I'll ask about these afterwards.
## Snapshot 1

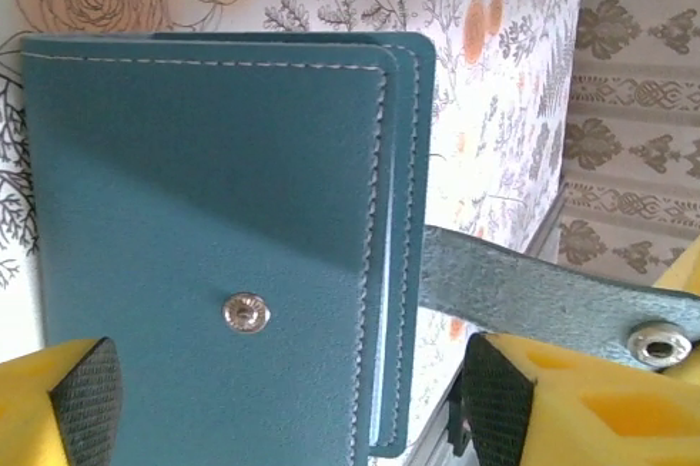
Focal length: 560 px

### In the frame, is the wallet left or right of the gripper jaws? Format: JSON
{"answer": "left"}

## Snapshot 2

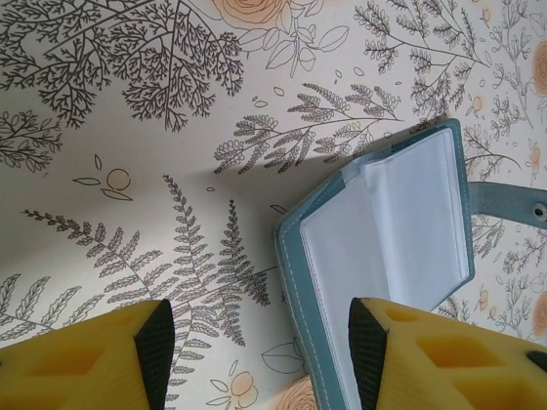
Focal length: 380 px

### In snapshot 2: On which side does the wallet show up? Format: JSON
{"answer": "right"}

